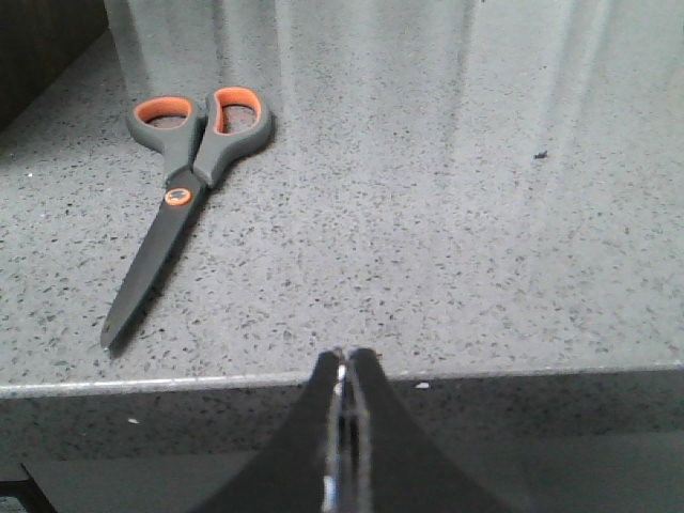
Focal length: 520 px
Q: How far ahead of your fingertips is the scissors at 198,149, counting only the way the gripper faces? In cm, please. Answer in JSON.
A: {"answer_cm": 17.1}
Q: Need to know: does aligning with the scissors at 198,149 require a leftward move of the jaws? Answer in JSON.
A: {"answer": true}
